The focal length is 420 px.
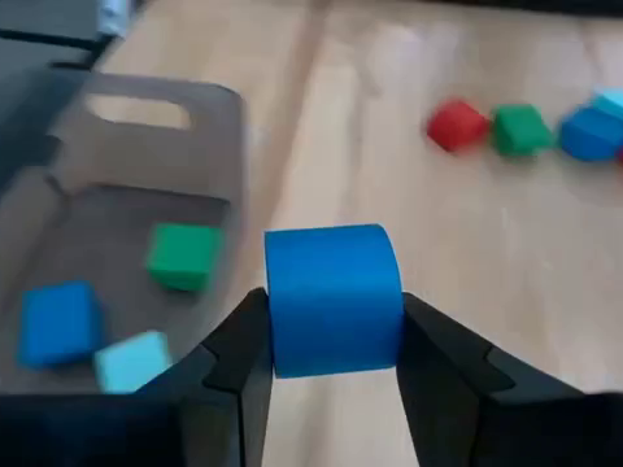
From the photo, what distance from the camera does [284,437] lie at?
195 millimetres

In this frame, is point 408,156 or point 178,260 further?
point 408,156

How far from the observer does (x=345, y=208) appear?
0.898 feet

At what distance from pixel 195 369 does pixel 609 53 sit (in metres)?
0.46

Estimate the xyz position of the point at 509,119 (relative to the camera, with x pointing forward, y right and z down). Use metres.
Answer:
(0.297, 0.137, -0.079)

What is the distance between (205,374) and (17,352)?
20.5 centimetres

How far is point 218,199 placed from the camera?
274mm

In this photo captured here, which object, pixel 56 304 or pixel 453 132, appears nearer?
pixel 56 304

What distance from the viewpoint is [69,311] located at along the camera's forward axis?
19.8 cm

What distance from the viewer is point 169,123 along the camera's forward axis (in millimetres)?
314

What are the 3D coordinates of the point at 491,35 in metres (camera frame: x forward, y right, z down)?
(0.395, 0.166, -0.184)

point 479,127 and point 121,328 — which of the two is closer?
point 121,328

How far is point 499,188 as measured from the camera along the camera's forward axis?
287 millimetres

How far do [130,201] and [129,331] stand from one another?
90 millimetres

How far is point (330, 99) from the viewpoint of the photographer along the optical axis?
0.34m

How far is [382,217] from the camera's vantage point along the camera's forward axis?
270 mm

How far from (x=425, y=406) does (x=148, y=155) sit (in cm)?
22.9
